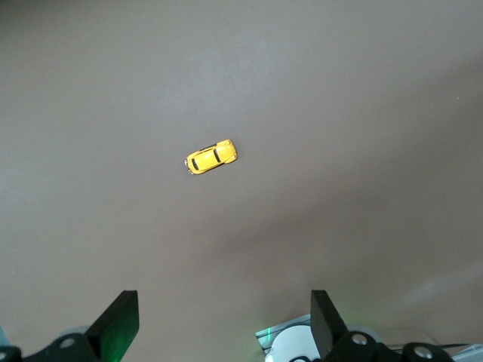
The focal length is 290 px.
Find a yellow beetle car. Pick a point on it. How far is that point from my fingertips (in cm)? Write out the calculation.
Where the fingertips would meet: at (225, 294), depth ≈ 16.4 cm
Yellow beetle car: at (220, 154), depth ≈ 60.5 cm
Forward = object depth - fingertip depth = 60.5 - 16.4 = 44.1 cm
Right of the fingertips ≈ -3.7 cm
Down from the fingertips ≈ -12.4 cm
Distance = sqrt(forward^2 + right^2 + down^2) = sqrt(44.1^2 + (-3.7)^2 + (-12.4)^2) = 46.0 cm
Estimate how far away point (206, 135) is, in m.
0.625
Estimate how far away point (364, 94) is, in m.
0.599
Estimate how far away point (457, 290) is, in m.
0.687
